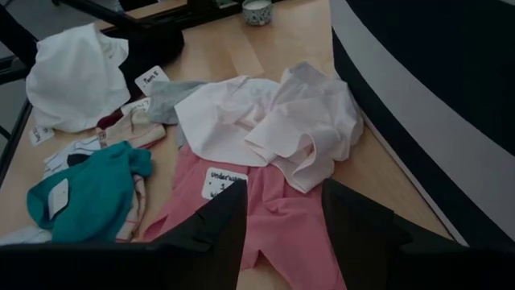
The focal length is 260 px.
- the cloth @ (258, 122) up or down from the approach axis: Down.
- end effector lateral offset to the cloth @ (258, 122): Left: 1.3 cm.
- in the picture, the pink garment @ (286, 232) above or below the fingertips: Below.
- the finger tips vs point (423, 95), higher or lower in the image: Lower.
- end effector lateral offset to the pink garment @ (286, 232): Right: 1.3 cm.
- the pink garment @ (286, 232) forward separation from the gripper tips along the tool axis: 9.7 cm.
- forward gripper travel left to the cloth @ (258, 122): 19.8 cm.
